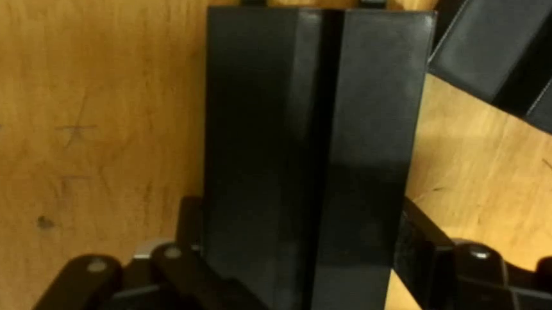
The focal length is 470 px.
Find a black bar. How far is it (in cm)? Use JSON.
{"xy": [387, 36], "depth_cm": 12.4}
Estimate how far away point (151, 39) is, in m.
0.144
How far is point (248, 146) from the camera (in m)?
0.137
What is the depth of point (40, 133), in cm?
15.2
